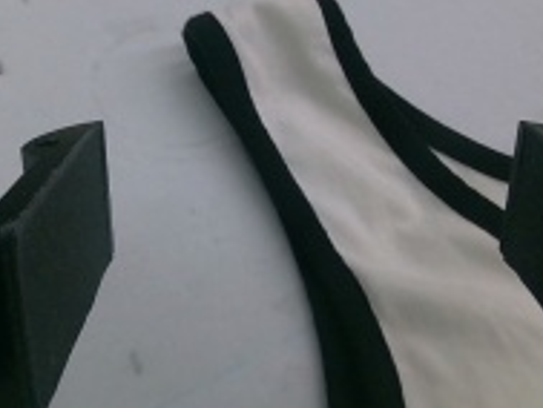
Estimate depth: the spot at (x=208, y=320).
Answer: The camera is 0.157 m from the spot at (x=208, y=320).
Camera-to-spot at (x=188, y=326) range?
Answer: Roughly 0.156 m from the viewpoint.
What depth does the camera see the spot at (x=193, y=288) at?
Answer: I'd say 0.161 m.
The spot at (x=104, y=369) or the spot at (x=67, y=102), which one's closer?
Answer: The closer one is the spot at (x=104, y=369).
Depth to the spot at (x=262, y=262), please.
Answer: That's 0.168 m.
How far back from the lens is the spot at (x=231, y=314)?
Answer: That's 0.159 m.
